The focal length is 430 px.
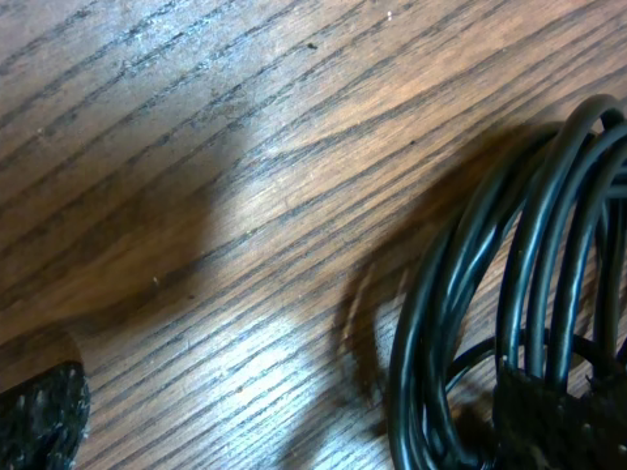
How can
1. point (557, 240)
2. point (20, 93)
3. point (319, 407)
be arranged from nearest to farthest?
point (20, 93)
point (557, 240)
point (319, 407)

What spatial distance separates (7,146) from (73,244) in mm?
23

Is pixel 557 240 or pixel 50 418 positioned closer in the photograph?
pixel 50 418

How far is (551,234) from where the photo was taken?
101 mm

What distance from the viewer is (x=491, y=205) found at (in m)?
0.110

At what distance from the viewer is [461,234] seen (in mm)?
108

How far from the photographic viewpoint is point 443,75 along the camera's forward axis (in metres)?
0.112

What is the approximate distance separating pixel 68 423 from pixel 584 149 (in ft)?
0.438

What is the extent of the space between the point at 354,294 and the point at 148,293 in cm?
5.4

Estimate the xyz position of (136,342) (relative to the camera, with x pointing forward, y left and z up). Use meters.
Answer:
(0.098, 0.042, -0.025)

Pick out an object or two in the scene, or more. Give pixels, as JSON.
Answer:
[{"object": "cables", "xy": [529, 261]}]

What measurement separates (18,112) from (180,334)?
0.058 metres

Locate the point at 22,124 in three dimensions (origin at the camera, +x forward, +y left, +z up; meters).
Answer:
(0.080, 0.057, 0.022)

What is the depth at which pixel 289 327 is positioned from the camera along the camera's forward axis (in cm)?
11.2

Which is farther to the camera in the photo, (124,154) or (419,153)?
(419,153)

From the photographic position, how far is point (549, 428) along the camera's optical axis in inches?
3.01

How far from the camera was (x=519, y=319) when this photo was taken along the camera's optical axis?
98 mm

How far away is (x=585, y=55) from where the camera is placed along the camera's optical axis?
12.9 cm
